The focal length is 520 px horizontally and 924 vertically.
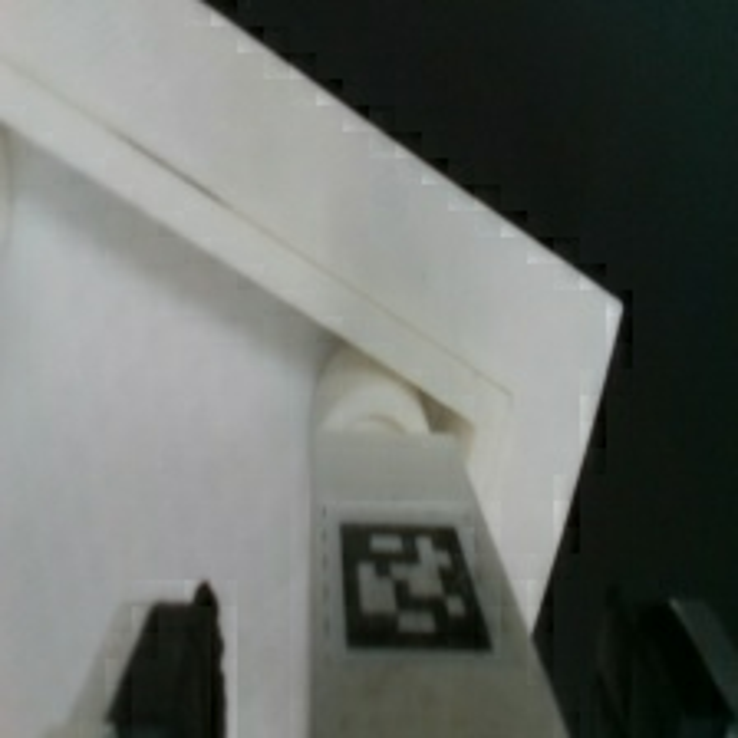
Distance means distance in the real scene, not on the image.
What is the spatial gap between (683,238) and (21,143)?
0.598 feet

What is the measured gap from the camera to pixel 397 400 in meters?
0.125

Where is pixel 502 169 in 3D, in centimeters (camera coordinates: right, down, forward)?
(3.6, -3.0, 14.5)

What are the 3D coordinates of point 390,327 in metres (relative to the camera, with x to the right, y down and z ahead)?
(0.004, -0.005, 0.120)

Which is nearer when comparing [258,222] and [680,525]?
[258,222]

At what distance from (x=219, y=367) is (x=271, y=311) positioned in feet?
0.057

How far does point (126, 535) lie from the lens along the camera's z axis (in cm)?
15.2

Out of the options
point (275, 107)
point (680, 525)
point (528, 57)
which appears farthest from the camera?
point (680, 525)

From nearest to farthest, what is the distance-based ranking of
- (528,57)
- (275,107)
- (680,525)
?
1. (275,107)
2. (528,57)
3. (680,525)

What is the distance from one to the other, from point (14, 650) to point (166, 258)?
8.3 cm

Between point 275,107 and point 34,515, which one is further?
point 34,515

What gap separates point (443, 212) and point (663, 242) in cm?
7.7

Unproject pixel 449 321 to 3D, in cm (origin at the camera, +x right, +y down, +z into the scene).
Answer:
(1.8, -0.6, 12.1)

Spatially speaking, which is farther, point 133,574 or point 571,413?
point 133,574

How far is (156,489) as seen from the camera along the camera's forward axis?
0.493ft

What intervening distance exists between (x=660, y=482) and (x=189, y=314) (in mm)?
145

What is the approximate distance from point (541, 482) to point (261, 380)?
0.077 metres

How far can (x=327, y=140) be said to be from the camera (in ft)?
0.370

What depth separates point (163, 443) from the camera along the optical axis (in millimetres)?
148

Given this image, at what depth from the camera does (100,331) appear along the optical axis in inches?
5.61

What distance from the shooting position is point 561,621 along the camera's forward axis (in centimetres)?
16.8

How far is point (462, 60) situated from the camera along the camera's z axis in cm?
14.0

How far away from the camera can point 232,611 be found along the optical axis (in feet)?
0.516
